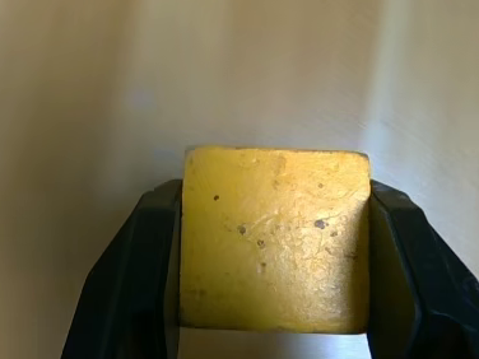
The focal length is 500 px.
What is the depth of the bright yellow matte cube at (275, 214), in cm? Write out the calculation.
Physical size ~ 3.7 cm
Edges: (272, 329), (278, 150)
Apparent size = sqrt((278 - 272)**2 + (329 - 150)**2) = 179 px
Distance = focal length * physical size / apparent size = 500 * 3.7 / 179 = 10.3 cm
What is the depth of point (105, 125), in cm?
14.7
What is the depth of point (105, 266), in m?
0.087
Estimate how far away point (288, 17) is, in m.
0.157
